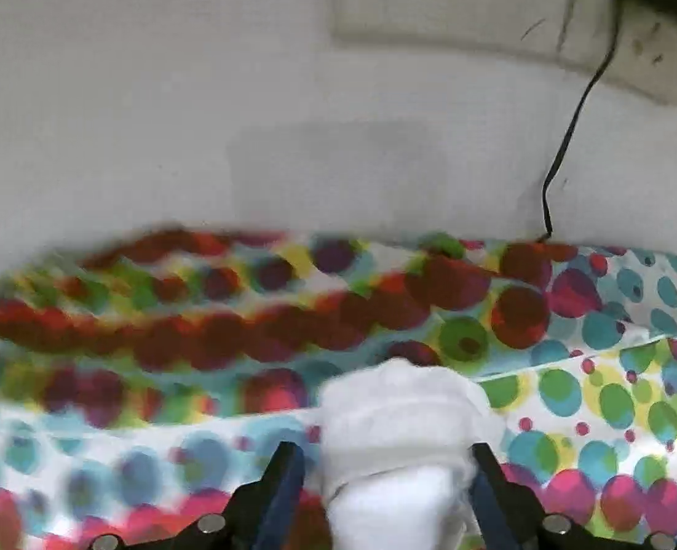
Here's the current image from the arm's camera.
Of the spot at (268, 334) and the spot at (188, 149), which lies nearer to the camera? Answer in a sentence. Of the spot at (188, 149) and the spot at (268, 334), the one nearer the lens is the spot at (188, 149).
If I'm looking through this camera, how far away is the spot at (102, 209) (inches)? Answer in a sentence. The spot at (102, 209) sits 6 inches from the camera.
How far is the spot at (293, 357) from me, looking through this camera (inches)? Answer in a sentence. The distance between the camera and the spot at (293, 357) comes out to 6 inches.
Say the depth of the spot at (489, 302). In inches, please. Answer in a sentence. The depth at the spot at (489, 302) is 7 inches.
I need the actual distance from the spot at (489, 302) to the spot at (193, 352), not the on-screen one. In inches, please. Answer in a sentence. Measured in 3D, the distance from the spot at (489, 302) to the spot at (193, 352) is 6 inches.
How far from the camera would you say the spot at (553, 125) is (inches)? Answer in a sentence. The spot at (553, 125) sits 6 inches from the camera.
